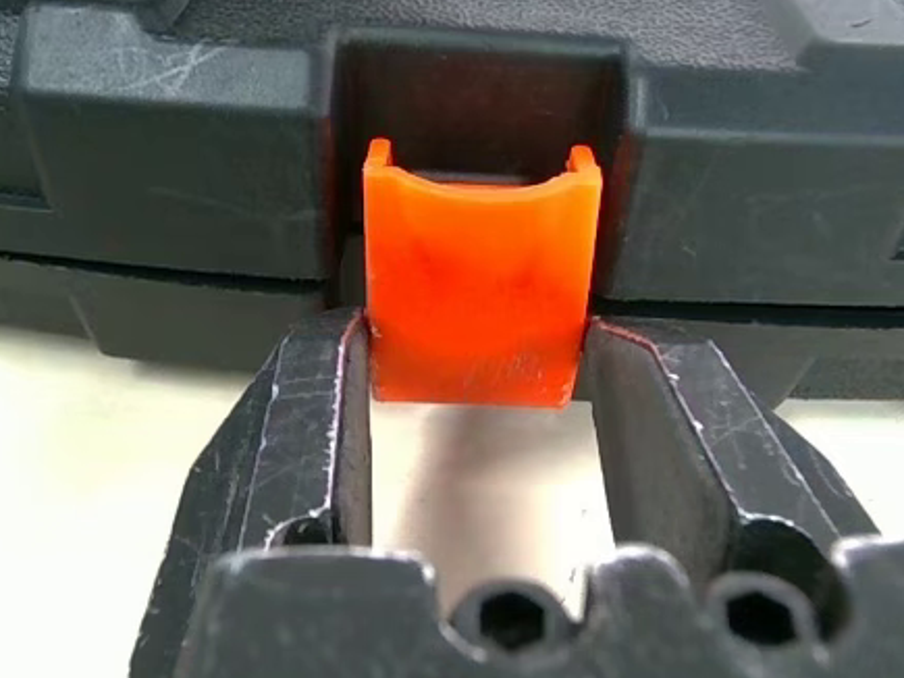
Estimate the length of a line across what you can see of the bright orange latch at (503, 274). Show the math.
Actual size: about 2.7 cm
Opposite edges: (367, 270), (592, 277)
Apparent size = sqrt((592 - 367)^2 + (277 - 270)^2) = 225 px
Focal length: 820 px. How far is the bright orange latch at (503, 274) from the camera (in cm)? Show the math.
Distance = focal length * actual size / apparent size = 820 * 2.7 / 225 = 9.8 cm
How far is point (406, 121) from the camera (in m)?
0.10
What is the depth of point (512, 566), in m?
0.12
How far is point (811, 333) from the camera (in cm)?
10.8
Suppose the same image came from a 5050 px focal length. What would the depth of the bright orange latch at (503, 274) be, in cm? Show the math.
Distance = focal length * actual size / apparent size = 5050 * 2.7 / 225 = 60.6 cm
